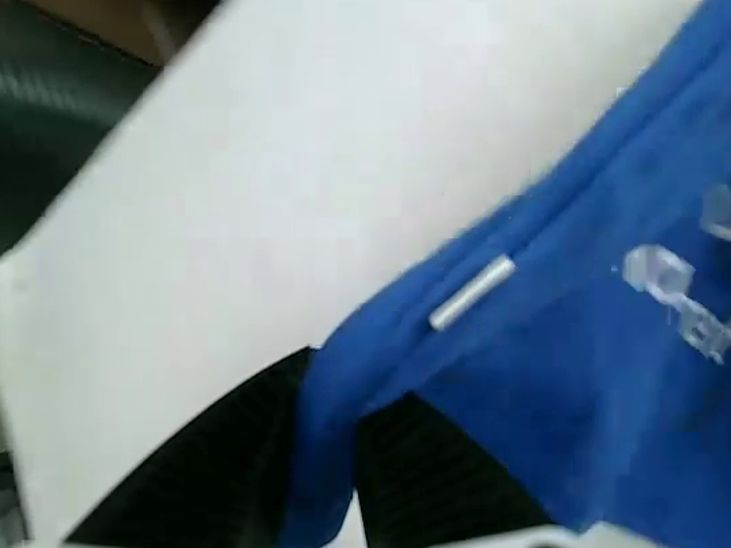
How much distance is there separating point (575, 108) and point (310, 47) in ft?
0.635

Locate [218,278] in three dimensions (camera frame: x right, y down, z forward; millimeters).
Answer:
(-106, 3, 439)

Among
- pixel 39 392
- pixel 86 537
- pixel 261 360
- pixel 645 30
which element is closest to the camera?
pixel 86 537

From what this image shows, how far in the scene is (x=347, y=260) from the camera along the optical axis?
0.380m

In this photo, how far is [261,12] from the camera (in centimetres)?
45.4

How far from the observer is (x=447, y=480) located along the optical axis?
3.73 inches

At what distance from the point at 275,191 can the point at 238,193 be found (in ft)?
0.116

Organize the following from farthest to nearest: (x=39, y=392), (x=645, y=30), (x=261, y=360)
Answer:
(x=39, y=392), (x=261, y=360), (x=645, y=30)

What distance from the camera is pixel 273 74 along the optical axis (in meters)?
0.438

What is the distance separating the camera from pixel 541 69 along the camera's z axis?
1.080 feet

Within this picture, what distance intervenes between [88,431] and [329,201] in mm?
288

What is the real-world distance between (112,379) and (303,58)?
0.292 m

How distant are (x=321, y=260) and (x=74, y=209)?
291mm

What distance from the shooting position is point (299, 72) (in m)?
0.424

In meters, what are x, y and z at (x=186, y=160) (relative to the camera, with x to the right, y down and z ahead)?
(-0.141, -0.089, 0.477)

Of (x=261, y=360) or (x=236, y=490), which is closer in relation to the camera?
(x=236, y=490)

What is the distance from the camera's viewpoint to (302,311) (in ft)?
1.291

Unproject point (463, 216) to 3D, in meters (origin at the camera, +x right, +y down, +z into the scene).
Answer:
(0.055, -0.032, 0.342)

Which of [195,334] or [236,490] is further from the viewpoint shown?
[195,334]

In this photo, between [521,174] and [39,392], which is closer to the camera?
[521,174]

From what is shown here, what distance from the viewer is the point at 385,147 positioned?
1.233ft

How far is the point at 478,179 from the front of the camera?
34.0 cm

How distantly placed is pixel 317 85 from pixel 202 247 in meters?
0.145
